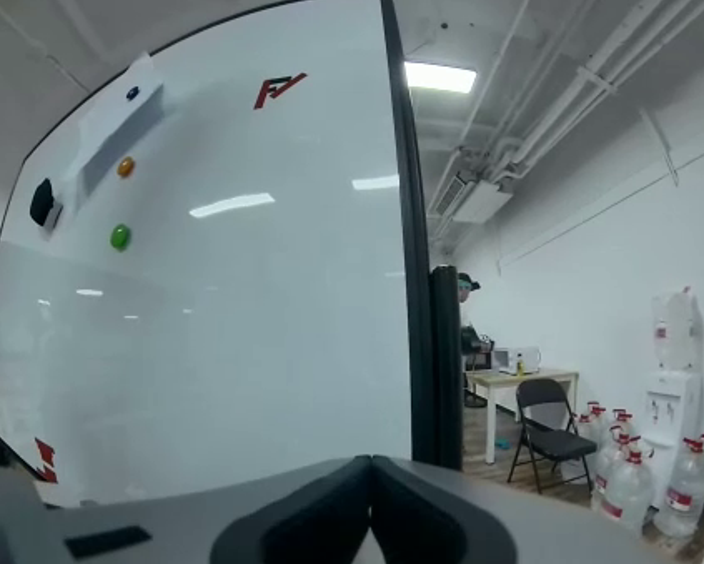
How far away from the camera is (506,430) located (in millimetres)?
2264

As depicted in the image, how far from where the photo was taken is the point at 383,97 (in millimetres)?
262

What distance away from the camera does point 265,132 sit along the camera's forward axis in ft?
0.882

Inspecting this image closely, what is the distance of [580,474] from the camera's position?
1066mm

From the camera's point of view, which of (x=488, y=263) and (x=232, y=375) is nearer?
(x=232, y=375)

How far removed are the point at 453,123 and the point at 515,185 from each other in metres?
1.317

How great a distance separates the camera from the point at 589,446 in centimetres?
97.6

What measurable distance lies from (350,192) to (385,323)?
125 mm

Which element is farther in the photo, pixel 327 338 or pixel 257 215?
pixel 257 215

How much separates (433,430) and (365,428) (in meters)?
0.056

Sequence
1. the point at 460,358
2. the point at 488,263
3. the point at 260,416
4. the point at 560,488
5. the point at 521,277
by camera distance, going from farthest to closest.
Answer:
the point at 488,263 → the point at 521,277 → the point at 560,488 → the point at 260,416 → the point at 460,358

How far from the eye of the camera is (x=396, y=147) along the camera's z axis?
24.0 cm

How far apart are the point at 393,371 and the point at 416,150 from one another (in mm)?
209

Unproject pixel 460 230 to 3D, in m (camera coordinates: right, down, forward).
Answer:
(2.069, -1.051, 4.674)

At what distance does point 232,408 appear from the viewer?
20.0 cm

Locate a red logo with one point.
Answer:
(280, 90)

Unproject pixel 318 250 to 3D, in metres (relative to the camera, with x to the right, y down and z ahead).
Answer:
(-0.029, -0.028, 0.224)

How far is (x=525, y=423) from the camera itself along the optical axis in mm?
1403
